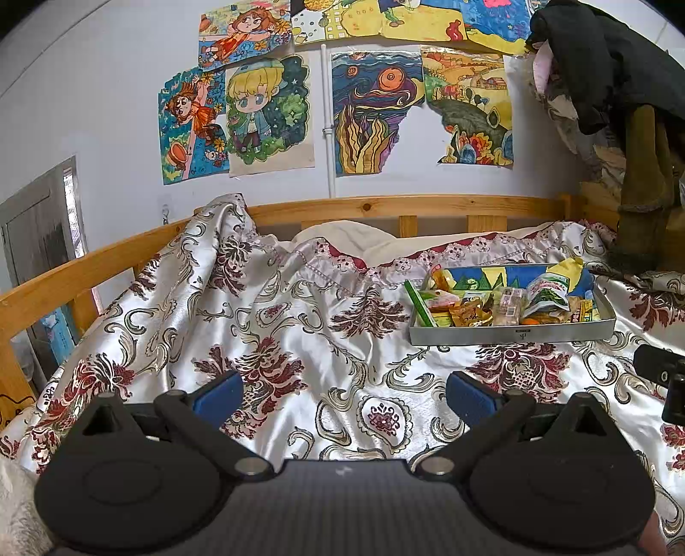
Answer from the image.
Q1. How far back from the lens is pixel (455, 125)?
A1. Roughly 765 mm.

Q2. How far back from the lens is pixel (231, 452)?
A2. Roughly 63 mm.

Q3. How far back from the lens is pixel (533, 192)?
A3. Roughly 804 mm.

